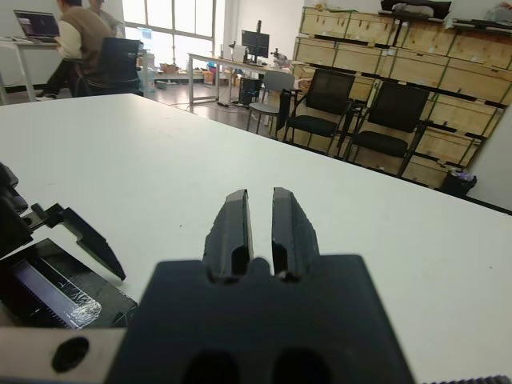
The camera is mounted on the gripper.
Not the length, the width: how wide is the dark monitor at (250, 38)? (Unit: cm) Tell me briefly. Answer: Approximately 47 centimetres.
